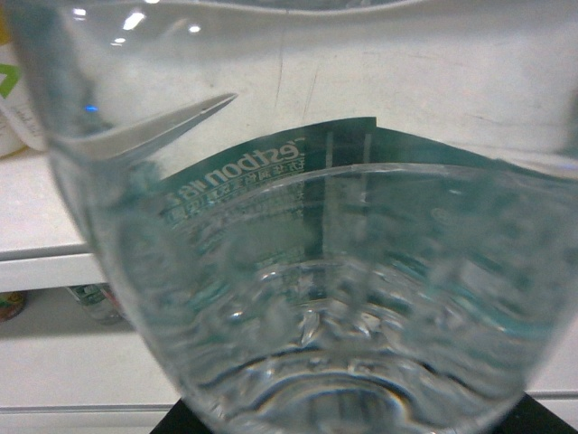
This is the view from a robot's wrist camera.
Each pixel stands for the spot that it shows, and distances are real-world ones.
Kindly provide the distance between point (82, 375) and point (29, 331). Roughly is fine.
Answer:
Around 156 mm
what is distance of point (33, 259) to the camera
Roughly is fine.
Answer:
Around 267 mm
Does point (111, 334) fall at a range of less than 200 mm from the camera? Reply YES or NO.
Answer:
NO
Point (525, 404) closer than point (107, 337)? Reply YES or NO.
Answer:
YES
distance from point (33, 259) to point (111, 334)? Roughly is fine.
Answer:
Around 329 mm
